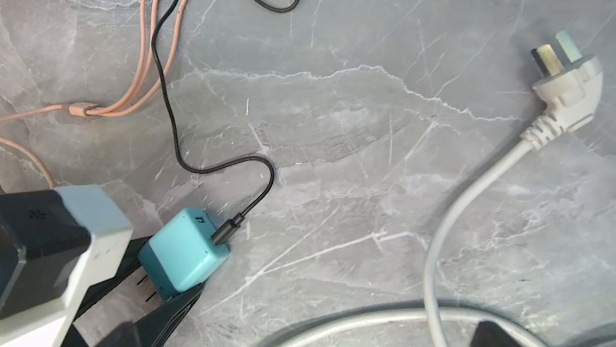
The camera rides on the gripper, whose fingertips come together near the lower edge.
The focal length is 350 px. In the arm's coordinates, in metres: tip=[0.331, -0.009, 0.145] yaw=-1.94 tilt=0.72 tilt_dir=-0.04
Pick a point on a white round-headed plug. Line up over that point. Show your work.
White round-headed plug: at (570, 93)
Going straight down, the gripper lands at: (366, 274)
Error right in the image ≈ 0.115 m
Error up in the image ≈ 0.094 m
Image right, in the arm's axes = (cos(yaw), sin(yaw)) = (cos(-1.94), sin(-1.94)) = (-0.361, -0.933)
Image up, in the arm's axes = (-sin(yaw), cos(yaw)) = (0.933, -0.361)
Move = error right × image right + error up × image up = 0.115 × (-0.361, -0.933) + 0.094 × (0.933, -0.361) = (0.046, -0.141) m
New position = tip + move = (0.331, -0.009) + (0.046, -0.141) = (0.377, -0.150) m
Length of the move = √(0.046² + (-0.141)²) = 0.148 m
Lined up before moving (within 0.02 m)? 0.148 ≥ 0.02, so no
